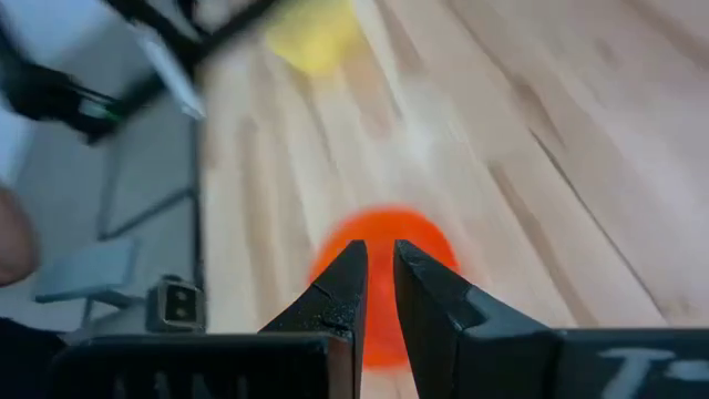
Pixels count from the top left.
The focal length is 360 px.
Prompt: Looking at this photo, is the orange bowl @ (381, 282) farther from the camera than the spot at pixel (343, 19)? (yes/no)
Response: no

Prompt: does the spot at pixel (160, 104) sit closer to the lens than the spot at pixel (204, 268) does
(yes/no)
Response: no

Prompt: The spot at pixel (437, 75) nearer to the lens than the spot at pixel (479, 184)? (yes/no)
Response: no

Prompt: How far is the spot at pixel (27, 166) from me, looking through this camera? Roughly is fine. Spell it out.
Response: three thousand one hundred fifteen millimetres

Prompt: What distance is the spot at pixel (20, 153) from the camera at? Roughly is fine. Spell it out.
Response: three thousand two hundred twenty-one millimetres

